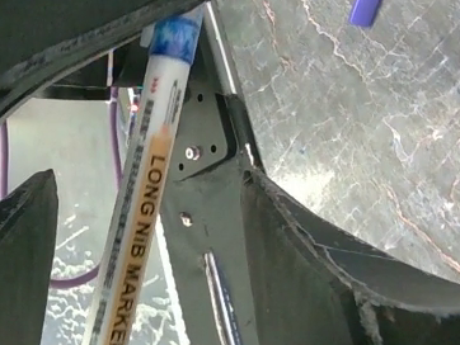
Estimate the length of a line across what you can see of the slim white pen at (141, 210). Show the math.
Actual size ≈ 1.0 cm
Opposite edges: (115, 204), (156, 214)
Apparent size = √((156 − 115)² + (214 − 204)²) = 42 px
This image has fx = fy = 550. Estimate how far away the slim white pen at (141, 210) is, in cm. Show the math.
Distance from the camera = focal length × actual size ÷ apparent size = 550 × 1.0 ÷ 42 = 13.1 cm
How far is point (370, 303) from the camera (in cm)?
6.2
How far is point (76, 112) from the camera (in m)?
0.580
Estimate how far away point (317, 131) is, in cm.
33.1
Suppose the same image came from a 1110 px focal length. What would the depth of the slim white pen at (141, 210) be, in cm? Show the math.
Distance from the camera = focal length × actual size ÷ apparent size = 1110 × 1.0 ÷ 42 = 26.4 cm
